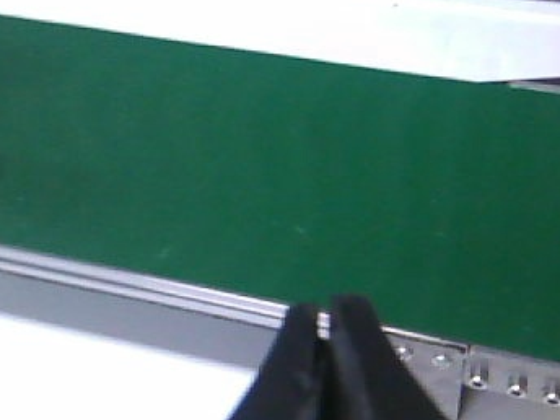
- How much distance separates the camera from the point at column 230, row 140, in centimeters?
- I'd say 39.4 centimeters.
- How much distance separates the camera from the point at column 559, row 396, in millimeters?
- Roughly 313 millimeters from the viewpoint.
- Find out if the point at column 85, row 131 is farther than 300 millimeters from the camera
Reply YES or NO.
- YES
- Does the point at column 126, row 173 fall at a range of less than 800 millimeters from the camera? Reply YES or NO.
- YES
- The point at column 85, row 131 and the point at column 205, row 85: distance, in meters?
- Straight line: 0.065 meters.
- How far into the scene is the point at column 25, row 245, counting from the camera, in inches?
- 14.5 inches from the camera.
